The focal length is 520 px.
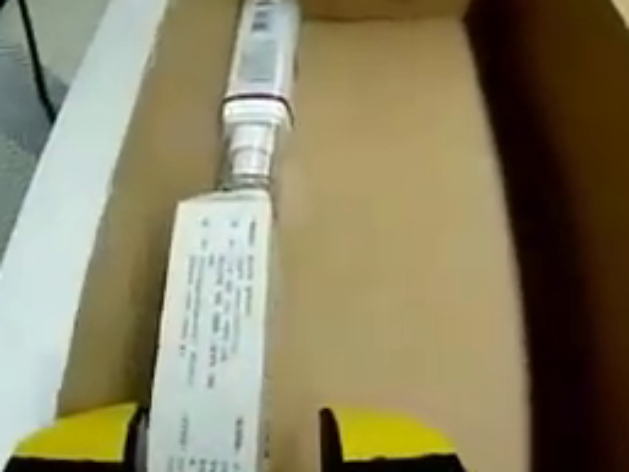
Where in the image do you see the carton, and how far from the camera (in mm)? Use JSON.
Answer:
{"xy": [211, 390], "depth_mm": 119}

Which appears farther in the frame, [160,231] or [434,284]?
[434,284]

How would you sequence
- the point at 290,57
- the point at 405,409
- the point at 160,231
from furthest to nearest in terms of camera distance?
1. the point at 290,57
2. the point at 405,409
3. the point at 160,231

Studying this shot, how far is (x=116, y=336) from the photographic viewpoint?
126mm

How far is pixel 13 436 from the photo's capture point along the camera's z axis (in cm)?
17.3

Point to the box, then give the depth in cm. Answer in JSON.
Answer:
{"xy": [402, 218], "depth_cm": 20.8}

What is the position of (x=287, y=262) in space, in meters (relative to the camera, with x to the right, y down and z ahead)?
(-0.010, 0.011, 0.202)

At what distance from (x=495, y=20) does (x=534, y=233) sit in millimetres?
119

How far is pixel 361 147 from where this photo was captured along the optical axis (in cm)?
22.6

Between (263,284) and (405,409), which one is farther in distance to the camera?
(405,409)

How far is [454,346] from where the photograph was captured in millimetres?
182

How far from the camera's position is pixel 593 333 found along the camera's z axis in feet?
0.52

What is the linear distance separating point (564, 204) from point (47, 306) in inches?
8.57

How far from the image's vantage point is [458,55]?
24.9cm

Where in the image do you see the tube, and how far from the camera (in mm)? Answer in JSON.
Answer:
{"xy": [260, 72], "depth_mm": 214}

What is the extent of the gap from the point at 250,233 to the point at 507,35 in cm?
17.8

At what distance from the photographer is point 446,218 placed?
0.21 metres

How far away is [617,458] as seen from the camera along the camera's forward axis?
0.13 meters

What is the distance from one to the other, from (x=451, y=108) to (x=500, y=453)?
153mm

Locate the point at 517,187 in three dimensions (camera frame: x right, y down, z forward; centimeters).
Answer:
(8.8, -1.9, 21.0)
